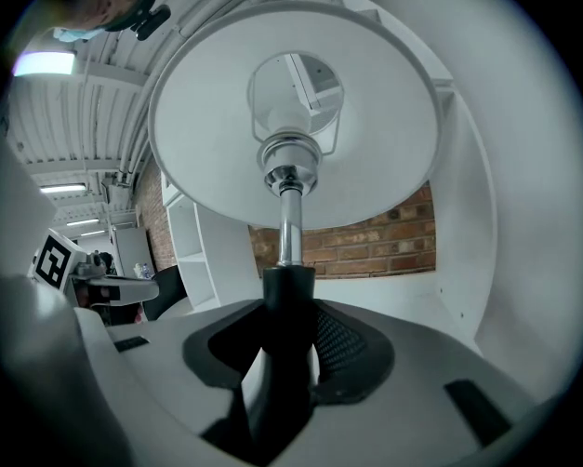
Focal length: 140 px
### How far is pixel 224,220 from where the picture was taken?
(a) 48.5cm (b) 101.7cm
a

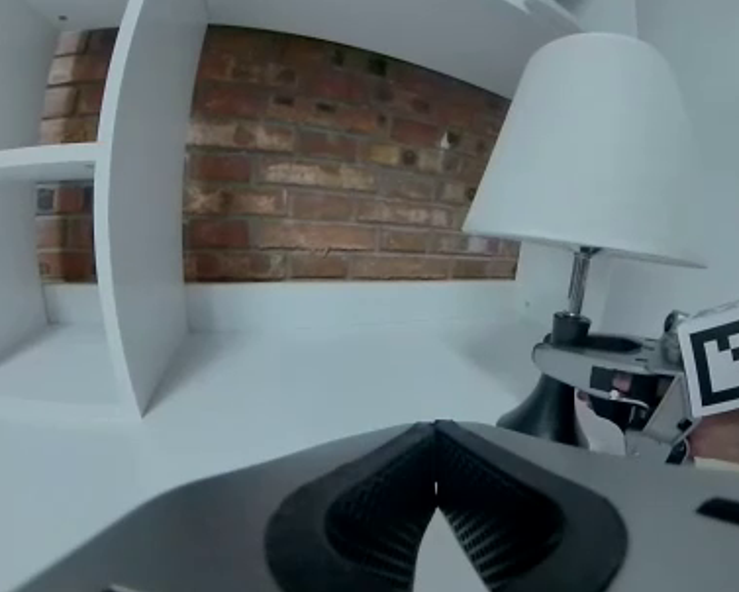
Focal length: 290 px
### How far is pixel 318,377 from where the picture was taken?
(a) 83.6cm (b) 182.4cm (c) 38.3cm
c

